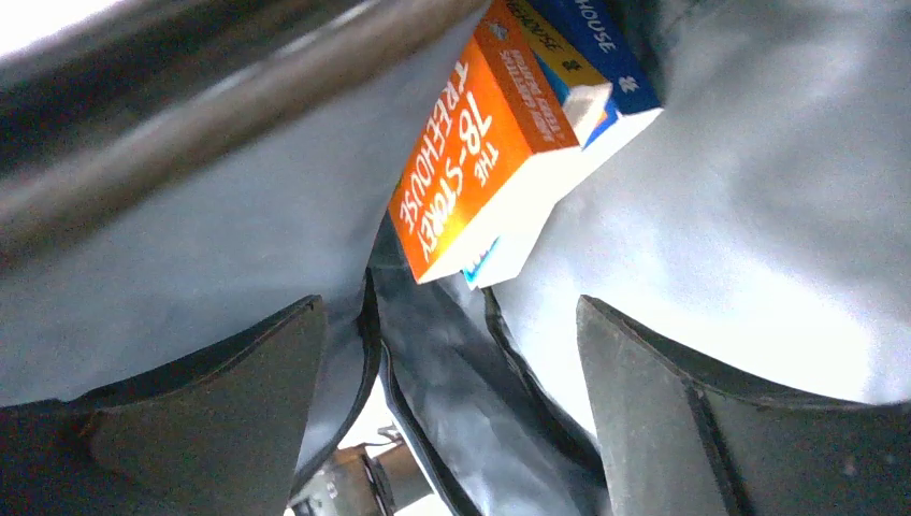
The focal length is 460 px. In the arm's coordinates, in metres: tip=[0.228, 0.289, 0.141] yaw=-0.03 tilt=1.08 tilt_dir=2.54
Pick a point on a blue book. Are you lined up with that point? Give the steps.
Blue book: at (603, 48)
Where the gripper would land if it went straight down: (655, 243)
Gap right in the image ≈ -0.022 m
Gap up in the image ≈ 0.080 m
Image right, in the arm's axes = (cos(yaw), sin(yaw)) = (cos(-0.03), sin(-0.03)) = (1.000, -0.030)
Image up, in the arm's axes = (-sin(yaw), cos(yaw)) = (0.030, 1.000)
Move = gap right × image right + gap up × image up = -0.022 × (1.000, -0.030) + 0.080 × (0.030, 1.000) = (-0.020, 0.081) m
Goal = tip + move = (0.228, 0.289) + (-0.020, 0.081) = (0.208, 0.370) m
Length of the move = √((-0.020)² + 0.081²) = 0.083 m
Lined up (within 0.02 m)? 0.083 ≥ 0.02, so no
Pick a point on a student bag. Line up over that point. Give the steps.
Student bag: at (752, 215)
Where the gripper would land if it went straight down: (655, 243)
Gap right in the image ≈ 0.036 m
Gap up in the image ≈ 0.021 m
Image right, in the arm's axes = (cos(yaw), sin(yaw)) = (cos(-0.03), sin(-0.03)) = (1.000, -0.030)
Image up, in the arm's axes = (-sin(yaw), cos(yaw)) = (0.030, 1.000)
Move = gap right × image right + gap up × image up = 0.036 × (1.000, -0.030) + 0.021 × (0.030, 1.000) = (0.037, 0.020) m
Goal = tip + move = (0.228, 0.289) + (0.037, 0.020) = (0.265, 0.309) m
Length of the move = √(0.037² + 0.020²) = 0.042 m
Lined up before the move (within 0.02 m)? 0.042 ≥ 0.02, so no
